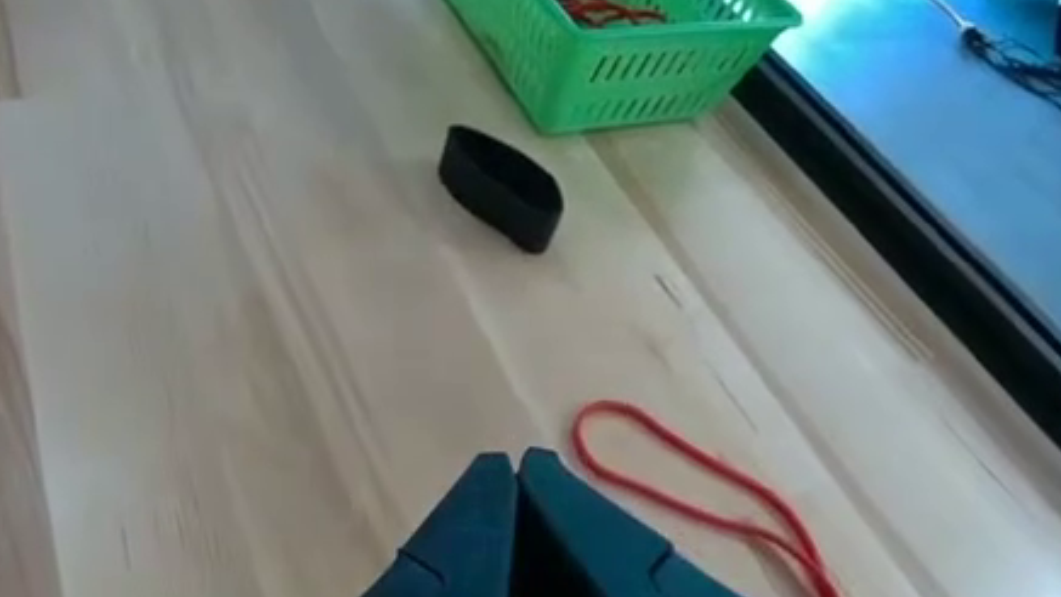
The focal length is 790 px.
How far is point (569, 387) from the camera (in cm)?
25.2
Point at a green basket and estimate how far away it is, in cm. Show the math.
Position in the image: (630, 74)
Edges: (464, 23), (797, 23)
Apparent span = 797 − 464 = 333 px
Physical span ≈ 13.9 cm
Depth = focal length × physical span / apparent span = 790 × 13.9 / 333 = 33.0 cm
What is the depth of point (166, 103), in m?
0.297
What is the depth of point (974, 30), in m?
2.514
